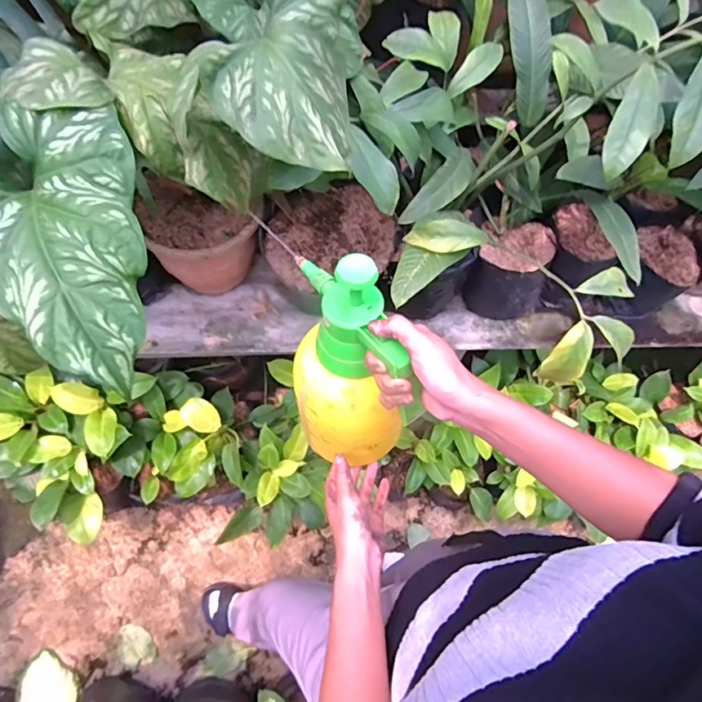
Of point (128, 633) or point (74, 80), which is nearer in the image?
point (74, 80)

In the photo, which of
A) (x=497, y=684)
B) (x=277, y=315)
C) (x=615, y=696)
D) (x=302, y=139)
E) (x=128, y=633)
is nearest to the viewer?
(x=615, y=696)

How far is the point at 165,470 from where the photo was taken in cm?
106.2

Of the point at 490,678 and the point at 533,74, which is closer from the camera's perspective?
the point at 490,678

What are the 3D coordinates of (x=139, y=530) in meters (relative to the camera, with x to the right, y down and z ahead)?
(-0.524, 0.446, 1.189)

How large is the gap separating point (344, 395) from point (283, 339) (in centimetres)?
48.3

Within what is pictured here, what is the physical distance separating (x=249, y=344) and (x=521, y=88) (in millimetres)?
613

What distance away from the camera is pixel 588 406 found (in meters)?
1.211

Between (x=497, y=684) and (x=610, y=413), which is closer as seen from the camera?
(x=497, y=684)

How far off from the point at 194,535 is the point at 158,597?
0.492ft

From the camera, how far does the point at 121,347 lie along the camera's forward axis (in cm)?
40.9

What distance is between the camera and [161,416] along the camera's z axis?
1.122m

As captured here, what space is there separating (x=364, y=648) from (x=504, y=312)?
65.7 centimetres

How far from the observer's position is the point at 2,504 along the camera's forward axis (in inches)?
46.11

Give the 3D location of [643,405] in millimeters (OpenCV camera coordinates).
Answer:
(716, 133, 1174)

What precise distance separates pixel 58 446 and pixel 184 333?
0.415 m

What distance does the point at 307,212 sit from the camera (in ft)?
2.824

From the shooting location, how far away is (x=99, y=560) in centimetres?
113.7

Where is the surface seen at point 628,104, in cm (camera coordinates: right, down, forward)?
(28.9, -25.6, 50.0)

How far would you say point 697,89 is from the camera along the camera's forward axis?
478 millimetres

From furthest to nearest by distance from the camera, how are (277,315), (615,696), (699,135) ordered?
(277,315) > (699,135) > (615,696)

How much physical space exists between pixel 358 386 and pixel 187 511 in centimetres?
93.5

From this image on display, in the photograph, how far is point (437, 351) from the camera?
1.213ft
